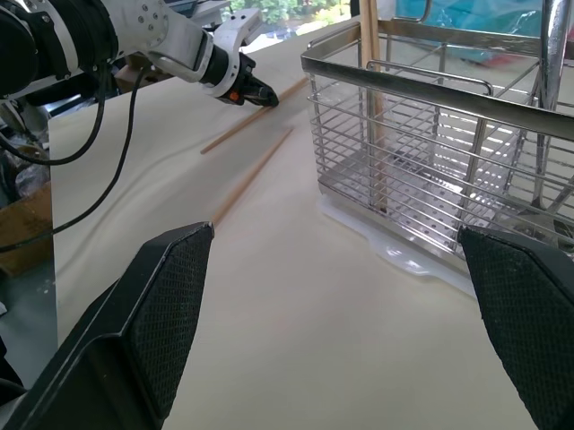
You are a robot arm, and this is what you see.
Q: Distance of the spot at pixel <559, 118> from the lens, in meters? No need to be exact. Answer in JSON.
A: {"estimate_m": 0.15}
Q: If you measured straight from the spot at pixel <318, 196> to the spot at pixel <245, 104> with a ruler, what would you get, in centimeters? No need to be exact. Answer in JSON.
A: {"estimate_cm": 26}
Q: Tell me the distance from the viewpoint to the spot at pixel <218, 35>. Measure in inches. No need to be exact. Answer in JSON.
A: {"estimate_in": 18}
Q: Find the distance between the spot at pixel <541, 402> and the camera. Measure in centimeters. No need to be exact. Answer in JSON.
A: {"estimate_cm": 7}
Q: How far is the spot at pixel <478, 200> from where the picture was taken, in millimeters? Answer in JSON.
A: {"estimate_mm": 220}
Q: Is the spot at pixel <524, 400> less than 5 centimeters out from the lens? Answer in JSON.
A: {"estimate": false}
